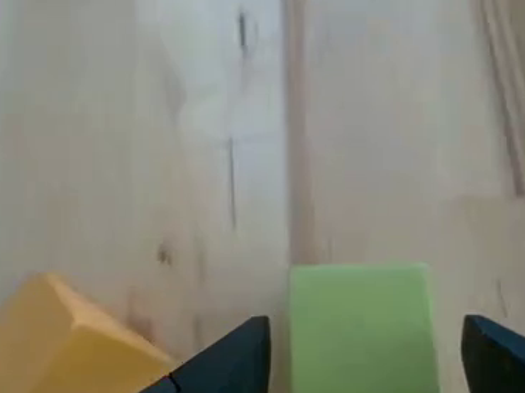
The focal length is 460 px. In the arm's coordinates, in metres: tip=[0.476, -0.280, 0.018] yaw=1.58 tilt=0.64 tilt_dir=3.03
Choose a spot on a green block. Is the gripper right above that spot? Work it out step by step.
Green block: at (362, 318)
Going straight down, the gripper lands at: (372, 335)
Gap right in the image ~ -0.005 m
Gap up in the image ~ 0.002 m
Image right, in the arm's axes = (cos(yaw), sin(yaw)) = (cos(1.58), sin(1.58)) = (-0.009, 1.000)
Image up, in the arm's axes = (-sin(yaw), cos(yaw)) = (-1.000, -0.009)
Move = gap right * image right + gap up * image up = -0.005 * (-0.009, 1.000) + 0.002 * (-1.000, -0.009) = (-0.002, -0.005) m
Goal = tip + move = (0.476, -0.280) + (-0.002, -0.005) = (0.474, -0.285) m
Distance to move = sqrt((-0.002)**2 + (-0.005)**2) = 0.005 m
Lined up (within 0.02 m)? 0.005 < 0.02, so yes
